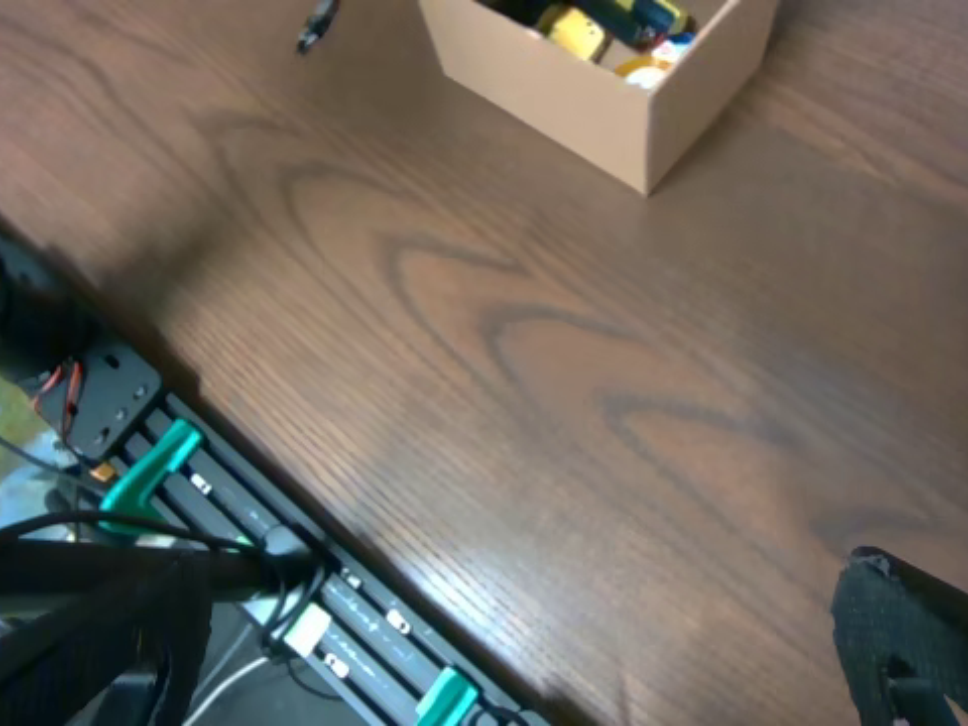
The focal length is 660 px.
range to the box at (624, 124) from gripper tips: 14.0 inches.
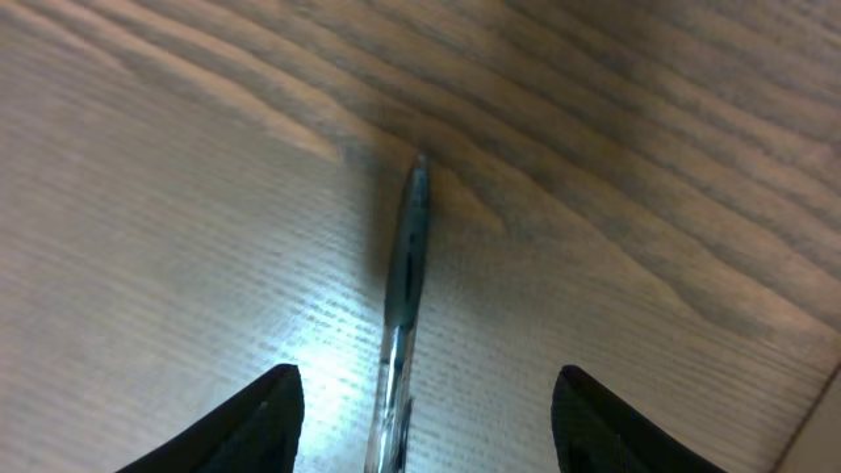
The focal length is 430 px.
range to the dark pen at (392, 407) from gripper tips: 2.6 inches.
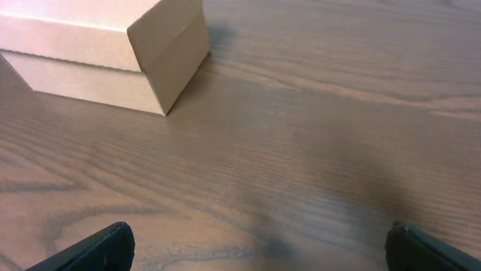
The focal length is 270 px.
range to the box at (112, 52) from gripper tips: 8.6 inches.
